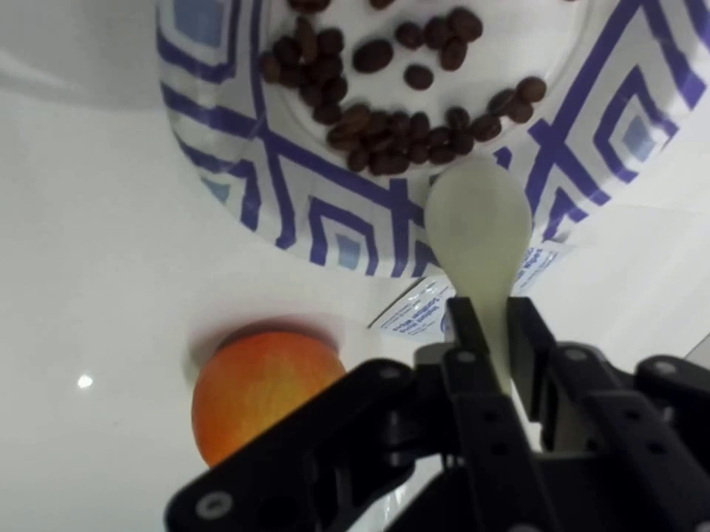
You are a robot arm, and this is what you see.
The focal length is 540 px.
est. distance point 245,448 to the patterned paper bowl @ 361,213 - 109mm
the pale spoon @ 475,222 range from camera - 169mm
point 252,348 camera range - 260mm
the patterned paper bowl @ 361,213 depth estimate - 192mm
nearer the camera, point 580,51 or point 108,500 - point 580,51
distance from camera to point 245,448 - 98mm
